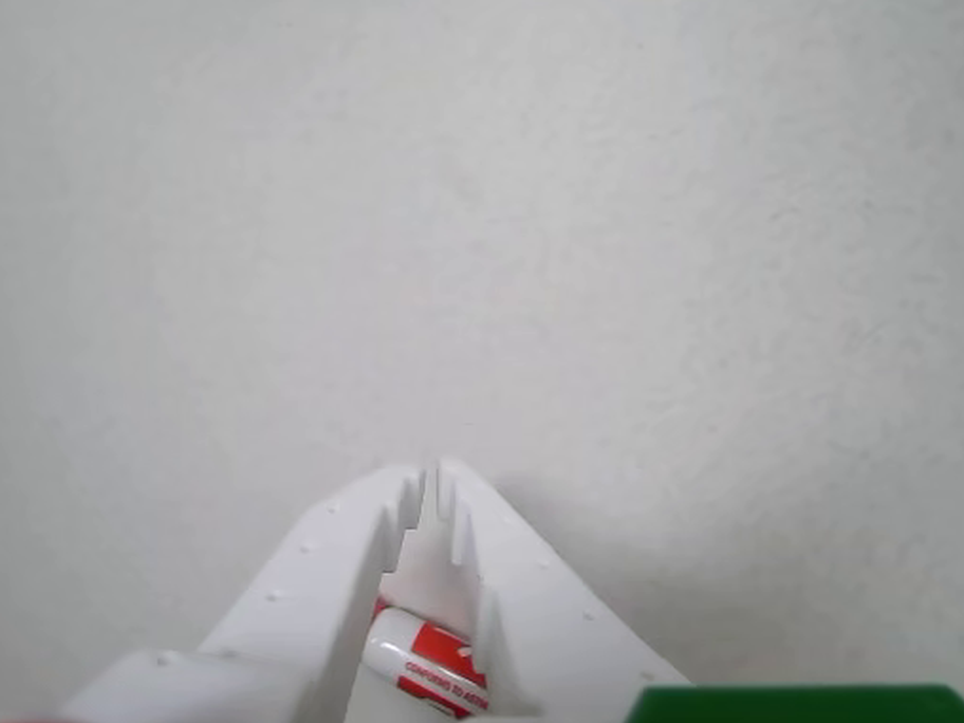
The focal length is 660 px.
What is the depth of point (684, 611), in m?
0.15
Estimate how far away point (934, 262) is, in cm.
12.6
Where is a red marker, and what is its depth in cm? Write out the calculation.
Pixel: (427, 661)
Edge pixels: (412, 696), (446, 630)
Span in the image = √((446 - 412)² + (696 - 630)²) = 74 px
Actual span ≈ 1.8 cm
Distance from the camera = focal length × actual span / span in the image = 660 × 1.8 / 74 = 16.1 cm
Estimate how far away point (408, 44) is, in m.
0.16
